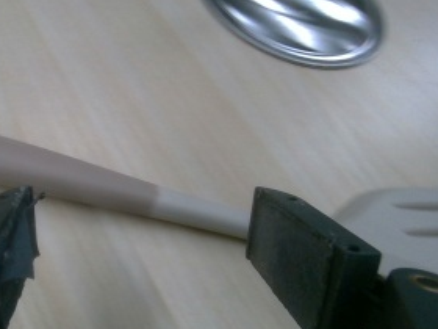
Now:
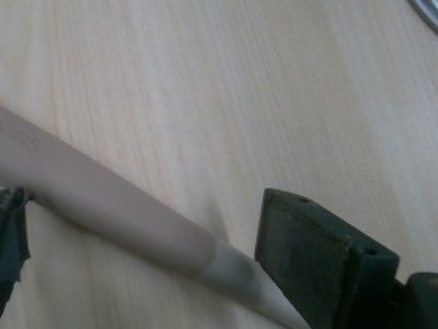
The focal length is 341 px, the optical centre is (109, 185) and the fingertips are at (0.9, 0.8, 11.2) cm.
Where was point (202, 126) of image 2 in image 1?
[127, 124]
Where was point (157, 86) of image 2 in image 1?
[90, 107]
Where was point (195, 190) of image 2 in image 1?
[134, 165]
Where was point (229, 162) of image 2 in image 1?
[152, 143]
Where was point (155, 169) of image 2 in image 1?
[104, 157]
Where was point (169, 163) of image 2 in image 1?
[113, 151]
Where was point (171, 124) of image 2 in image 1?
[105, 127]
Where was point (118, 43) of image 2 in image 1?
[55, 84]
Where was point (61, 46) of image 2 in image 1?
[15, 92]
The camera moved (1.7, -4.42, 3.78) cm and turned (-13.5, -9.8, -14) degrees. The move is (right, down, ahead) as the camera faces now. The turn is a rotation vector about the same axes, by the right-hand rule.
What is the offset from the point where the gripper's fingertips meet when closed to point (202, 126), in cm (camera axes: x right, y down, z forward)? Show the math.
In image 1: (127, 124)
Lens distortion: small
With the camera's turn undone = (127, 124) rotated by (13.5, 9.8, 14) degrees = (216, 48)
Shift in y = 48 - 126 = -78 px
Pixels from centre = 48 - 185 = -137 px
Depth = (focal length * move down - pixels from centre * move ahead) / shift = (341 * (-4.42) - (-137) * 3.78) / (-78) = (-1507.22 - (-517.86)) / (-78) = -989.36 / (-78) = 12.7 cm
Right of the camera = (x - centre x) * depth / focal length = (202 - 109) * 12.7 / 341 = 3.5 cm
Down from the camera = (y - centre y) * depth / focal length = (126 - 185) * 12.7 / 341 = -2.2 cm
Offset = (right, down, depth) - fingertips = (3.5, -2.2, 12.7) - (0.9, 0.8, 11.2) = (2.6, -3.0, 1.5) cm
Between the fingers? no
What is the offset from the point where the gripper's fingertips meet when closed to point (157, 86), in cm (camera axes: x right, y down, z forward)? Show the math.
In image 1: (90, 107)
Lens distortion: small
With the camera's turn undone = (90, 107) rotated by (13.5, 9.8, 14) degrees = (181, 20)
Shift in y = 20 - 86 = -66 px
Pixels from centre = 20 - 185 = -165 px
Depth = (focal length * move down - pixels from centre * move ahead) / shift = (341 * (-4.42) - (-165) * 3.78) / (-66) = (-1507.22 - (-623.7)) / (-66) = -883.52 / (-66) = 13.4 cm
Right of the camera = (x - centre x) * depth / focal length = (157 - 109) * 13.4 / 341 = 1.9 cm
Down from the camera = (y - centre y) * depth / focal length = (86 - 185) * 13.4 / 341 = -3.9 cm
Offset = (right, down, depth) - fingertips = (1.9, -3.9, 13.4) - (0.9, 0.8, 11.2) = (1.0, -4.7, 2.2) cm
Between the fingers? no
